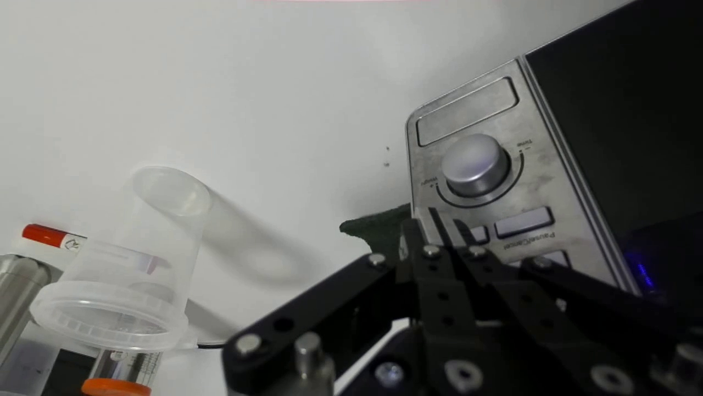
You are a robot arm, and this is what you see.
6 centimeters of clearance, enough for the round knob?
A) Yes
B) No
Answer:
A) Yes
